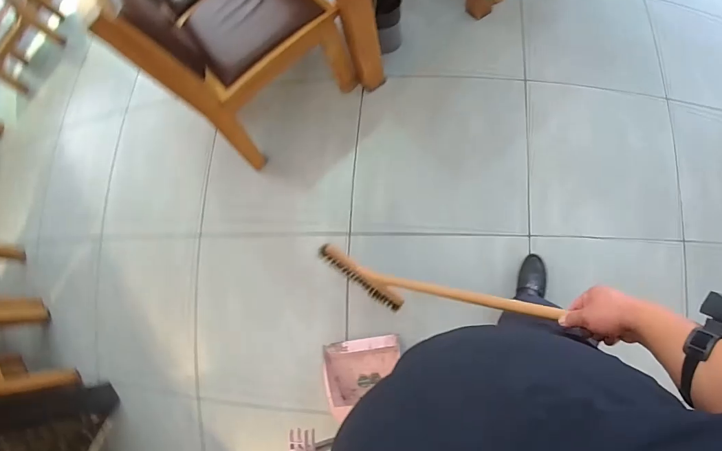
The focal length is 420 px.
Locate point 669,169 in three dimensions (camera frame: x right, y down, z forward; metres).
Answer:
(1.163, -0.250, 1.307)

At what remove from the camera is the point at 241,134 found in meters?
1.349

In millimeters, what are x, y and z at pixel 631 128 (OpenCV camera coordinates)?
(1015, -410, 1365)

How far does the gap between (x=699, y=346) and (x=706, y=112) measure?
1607 mm

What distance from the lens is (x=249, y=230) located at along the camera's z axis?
1.548 m

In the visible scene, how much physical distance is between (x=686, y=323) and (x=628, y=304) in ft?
0.254

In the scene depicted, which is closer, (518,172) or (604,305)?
(604,305)

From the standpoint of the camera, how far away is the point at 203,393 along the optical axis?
4.702 ft

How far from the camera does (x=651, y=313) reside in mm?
387

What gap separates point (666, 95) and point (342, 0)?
1.341m

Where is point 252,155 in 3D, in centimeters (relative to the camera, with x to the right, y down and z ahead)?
(-39.0, -24.6, 145.2)

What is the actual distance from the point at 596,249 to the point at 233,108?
1.281 m

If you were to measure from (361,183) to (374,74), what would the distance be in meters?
0.391

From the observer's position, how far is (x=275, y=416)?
1316 mm

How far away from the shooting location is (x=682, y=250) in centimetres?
123.9

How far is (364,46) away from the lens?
1.262 m

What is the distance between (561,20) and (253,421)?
1.955 meters

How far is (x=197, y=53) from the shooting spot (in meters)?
1.085

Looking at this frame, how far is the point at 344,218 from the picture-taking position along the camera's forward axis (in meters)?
1.467
